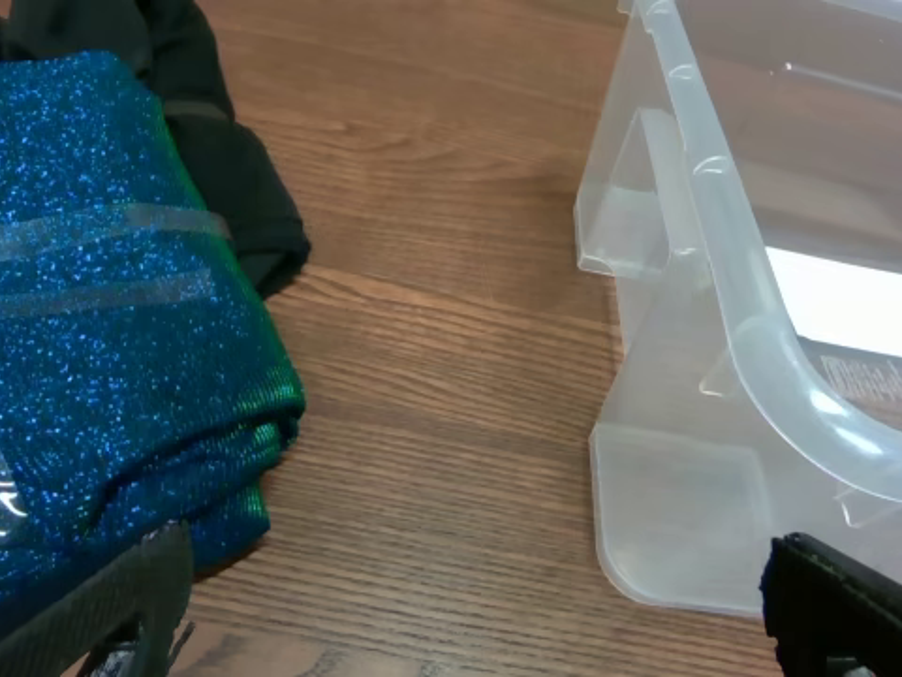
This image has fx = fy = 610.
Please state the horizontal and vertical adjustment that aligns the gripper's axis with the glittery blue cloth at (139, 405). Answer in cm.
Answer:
Shift 10 cm to the left and 2 cm down.
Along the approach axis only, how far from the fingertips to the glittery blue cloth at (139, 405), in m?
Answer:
Estimated 0.08 m.
